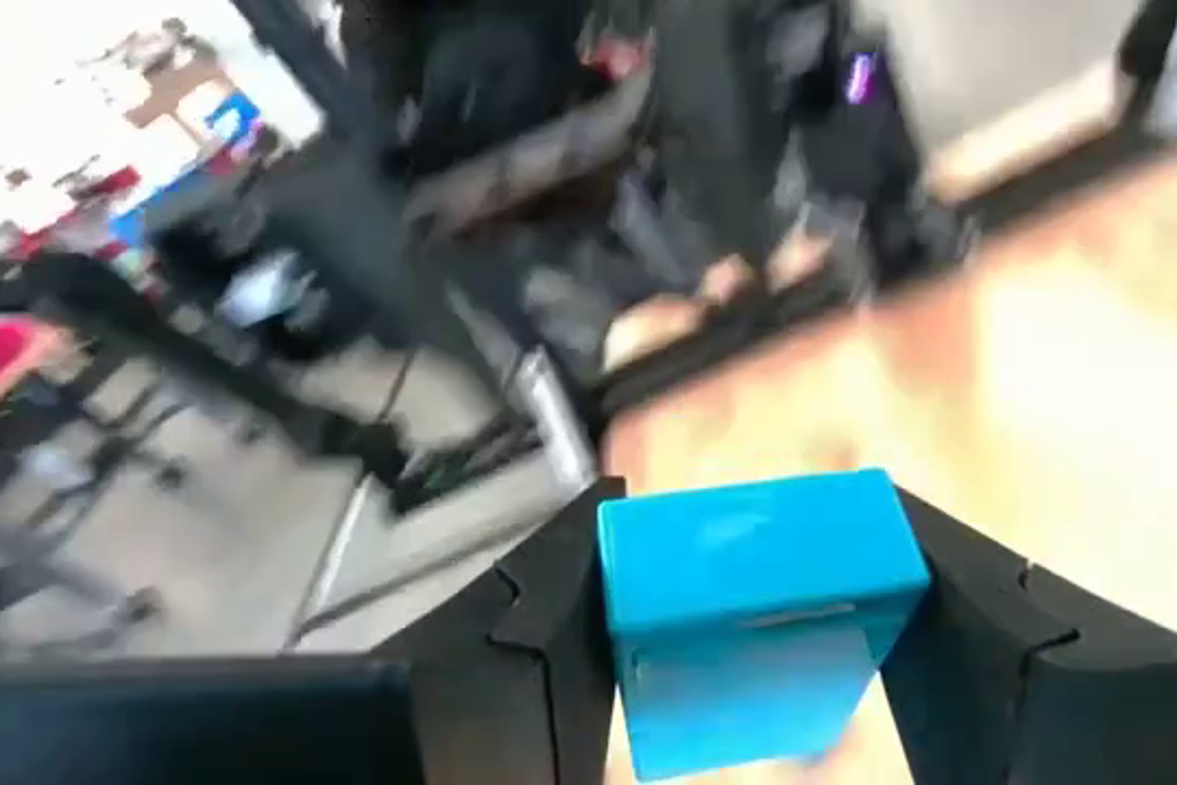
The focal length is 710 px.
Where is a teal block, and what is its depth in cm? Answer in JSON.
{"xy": [761, 587], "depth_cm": 7.4}
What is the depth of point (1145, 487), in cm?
42.6
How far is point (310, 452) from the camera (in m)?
0.765
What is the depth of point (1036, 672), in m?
0.059
